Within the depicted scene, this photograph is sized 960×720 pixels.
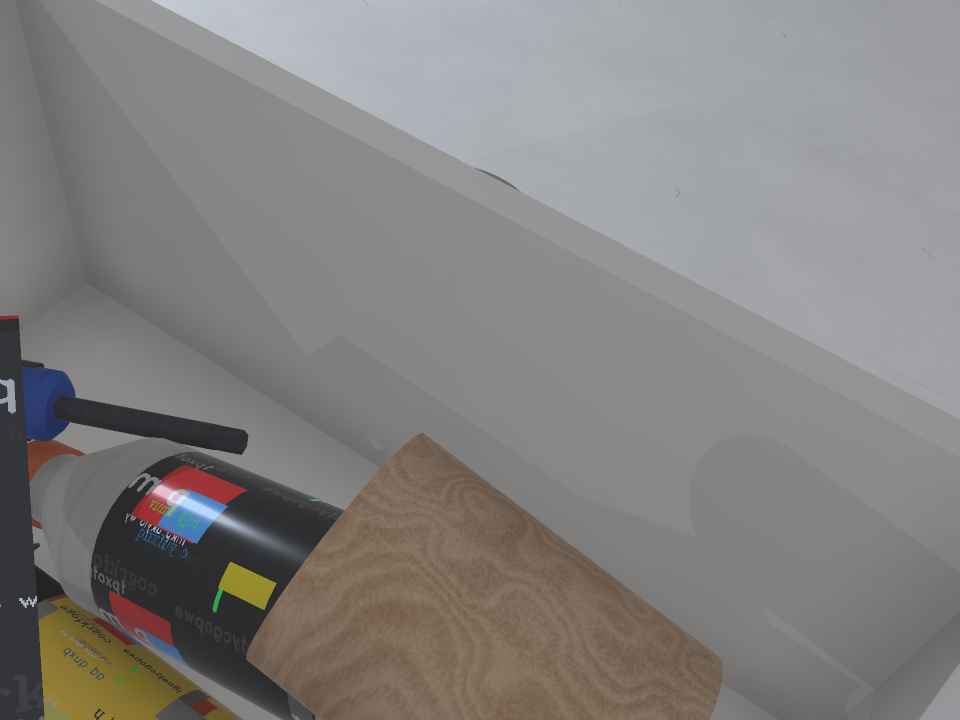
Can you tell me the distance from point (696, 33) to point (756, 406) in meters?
0.47

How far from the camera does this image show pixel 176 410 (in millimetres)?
441

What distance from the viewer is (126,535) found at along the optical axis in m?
0.30

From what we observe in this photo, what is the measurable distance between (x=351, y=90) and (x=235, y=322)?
0.23 meters

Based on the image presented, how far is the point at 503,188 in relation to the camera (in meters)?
0.31

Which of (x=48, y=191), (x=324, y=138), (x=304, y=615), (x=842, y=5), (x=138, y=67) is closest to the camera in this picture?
(x=304, y=615)

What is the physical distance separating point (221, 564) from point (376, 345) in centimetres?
11.9

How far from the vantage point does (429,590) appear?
0.650 feet

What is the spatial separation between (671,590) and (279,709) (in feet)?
0.52

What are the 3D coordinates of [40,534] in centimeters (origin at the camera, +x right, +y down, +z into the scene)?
(-17.2, 6.8, 39.7)

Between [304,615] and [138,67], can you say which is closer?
[304,615]

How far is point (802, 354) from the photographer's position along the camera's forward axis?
0.911 feet

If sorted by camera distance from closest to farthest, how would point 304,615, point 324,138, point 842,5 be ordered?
point 304,615 < point 324,138 < point 842,5

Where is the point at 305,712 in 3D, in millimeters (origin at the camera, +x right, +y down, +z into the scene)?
(-46, 93, 266)

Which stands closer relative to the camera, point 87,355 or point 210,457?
point 210,457

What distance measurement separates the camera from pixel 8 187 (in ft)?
1.34

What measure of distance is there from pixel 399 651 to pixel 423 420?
19.9cm

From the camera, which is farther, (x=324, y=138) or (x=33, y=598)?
(x=324, y=138)

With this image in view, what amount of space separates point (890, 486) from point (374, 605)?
0.16 metres

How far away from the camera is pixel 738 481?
31.4 centimetres

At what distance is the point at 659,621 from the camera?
0.22 meters

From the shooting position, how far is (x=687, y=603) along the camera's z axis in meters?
0.37

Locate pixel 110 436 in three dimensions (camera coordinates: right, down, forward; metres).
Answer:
(-0.156, 0.032, 0.429)
